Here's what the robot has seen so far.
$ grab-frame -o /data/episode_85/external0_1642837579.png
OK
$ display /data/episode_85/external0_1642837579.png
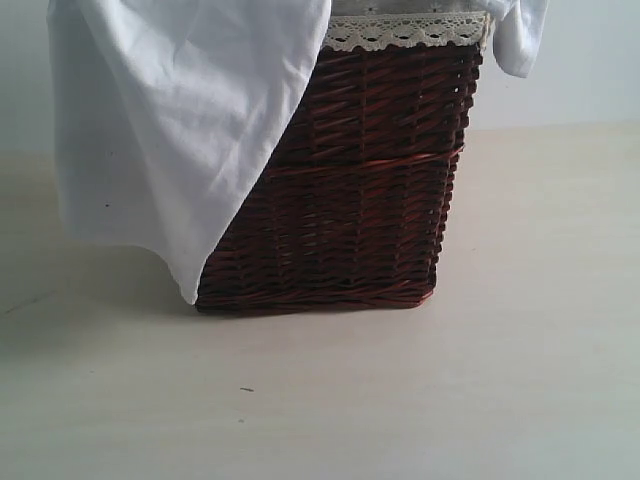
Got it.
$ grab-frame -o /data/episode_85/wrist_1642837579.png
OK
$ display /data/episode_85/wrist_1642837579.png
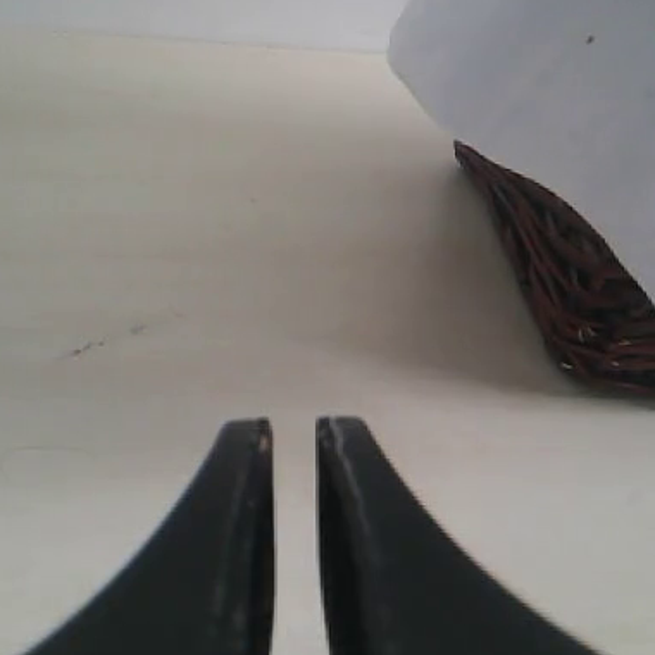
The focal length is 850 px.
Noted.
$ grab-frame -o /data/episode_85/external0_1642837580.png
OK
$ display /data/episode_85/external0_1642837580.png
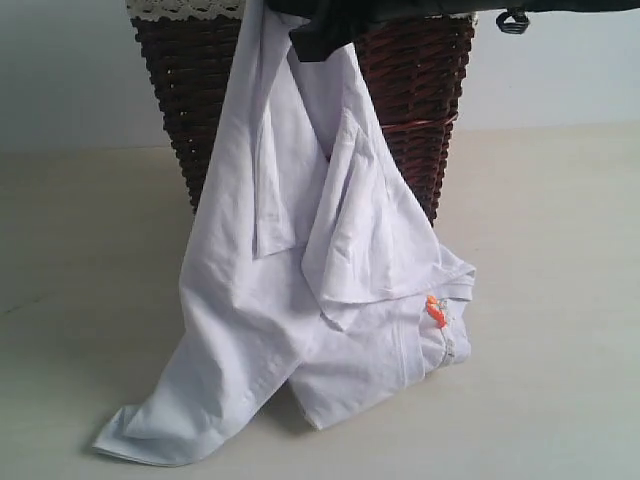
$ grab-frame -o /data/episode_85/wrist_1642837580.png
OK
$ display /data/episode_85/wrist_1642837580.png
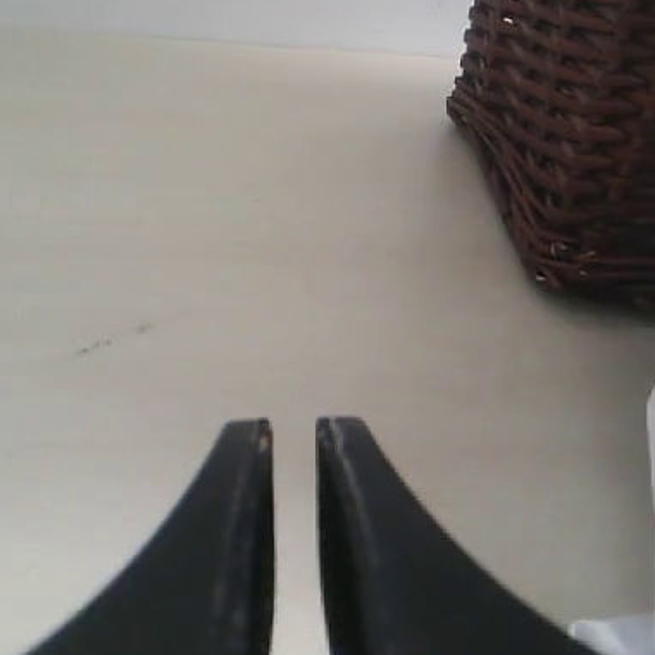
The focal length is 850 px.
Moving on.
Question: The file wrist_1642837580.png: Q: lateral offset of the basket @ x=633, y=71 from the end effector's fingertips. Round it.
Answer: That's 6in right.

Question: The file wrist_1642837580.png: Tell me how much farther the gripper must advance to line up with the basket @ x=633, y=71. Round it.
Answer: About 10in, forward only.

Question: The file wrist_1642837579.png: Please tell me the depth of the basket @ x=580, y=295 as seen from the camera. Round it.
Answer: About 15in.

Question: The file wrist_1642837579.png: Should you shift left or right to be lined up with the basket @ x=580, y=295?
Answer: From what I can see, right.

